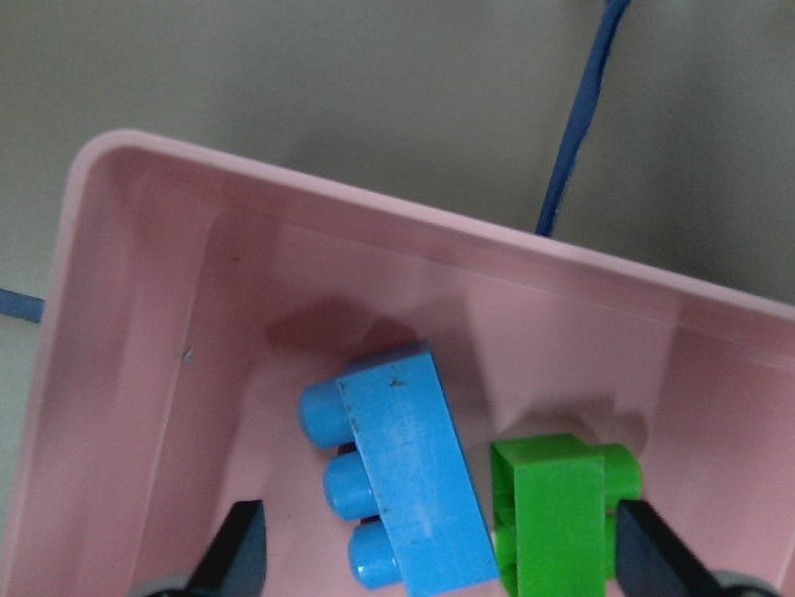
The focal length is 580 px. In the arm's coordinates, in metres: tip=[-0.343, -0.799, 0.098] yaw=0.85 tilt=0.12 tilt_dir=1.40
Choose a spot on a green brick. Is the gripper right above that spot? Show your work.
Green brick: pixel (559, 485)
Going straight down, the gripper lands at: (417, 439)
Gap right in the picture ≈ 0.057 m
Gap up in the picture ≈ -0.021 m
Picture right, in the arm's axes = (cos(yaw), sin(yaw)) = (cos(0.85), sin(0.85)) = (0.660, 0.751)
Picture up, in the arm's axes = (-sin(yaw), cos(yaw)) = (-0.751, 0.660)
Move = gap right · picture right + gap up · picture up = 0.057 · (0.660, 0.751) + (-0.021) · (-0.751, 0.660) = (0.053, 0.029) m
Goal = tip + move = (-0.343, -0.799) + (0.053, 0.029) = (-0.290, -0.770) m
Length of the move = √(0.053² + 0.029²) = 0.060 m
Lined up (within 0.02 m)? 0.060 ≥ 0.02, so no
